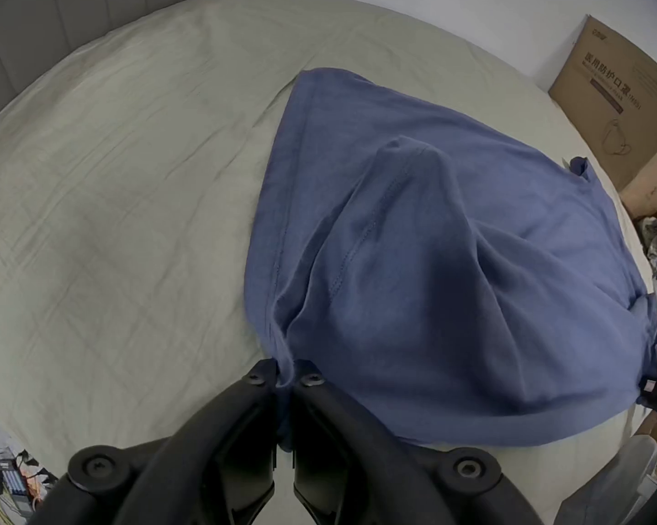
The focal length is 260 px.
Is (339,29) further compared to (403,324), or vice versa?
(339,29)

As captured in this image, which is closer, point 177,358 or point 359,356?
point 177,358

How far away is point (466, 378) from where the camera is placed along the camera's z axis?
5.24 inches

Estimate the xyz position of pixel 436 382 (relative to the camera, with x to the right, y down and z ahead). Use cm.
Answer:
(6.3, 6.8, 13.2)

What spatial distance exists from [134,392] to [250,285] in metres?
0.079

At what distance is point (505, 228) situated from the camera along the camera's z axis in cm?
18.2

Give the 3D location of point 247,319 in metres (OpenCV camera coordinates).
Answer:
(-0.037, 0.027, 0.116)

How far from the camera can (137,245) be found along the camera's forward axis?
4.59 inches

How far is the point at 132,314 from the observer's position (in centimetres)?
10.2

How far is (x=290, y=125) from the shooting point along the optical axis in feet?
0.588

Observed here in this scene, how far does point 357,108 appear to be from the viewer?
0.205 m

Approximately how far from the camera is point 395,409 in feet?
0.417

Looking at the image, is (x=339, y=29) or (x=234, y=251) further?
(x=339, y=29)

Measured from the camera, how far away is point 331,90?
21.1cm

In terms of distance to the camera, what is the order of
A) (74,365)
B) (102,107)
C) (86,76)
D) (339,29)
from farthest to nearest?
1. (339,29)
2. (86,76)
3. (102,107)
4. (74,365)

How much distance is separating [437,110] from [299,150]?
0.564 feet

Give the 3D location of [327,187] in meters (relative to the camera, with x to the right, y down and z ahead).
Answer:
(0.000, -0.047, 0.158)

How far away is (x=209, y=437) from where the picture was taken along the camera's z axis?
2.13 inches

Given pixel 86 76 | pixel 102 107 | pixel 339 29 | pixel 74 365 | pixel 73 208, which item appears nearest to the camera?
pixel 74 365

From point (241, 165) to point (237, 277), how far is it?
7.8cm

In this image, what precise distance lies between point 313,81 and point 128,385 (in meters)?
0.281

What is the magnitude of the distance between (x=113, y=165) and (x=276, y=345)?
172mm

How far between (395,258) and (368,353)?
55 millimetres
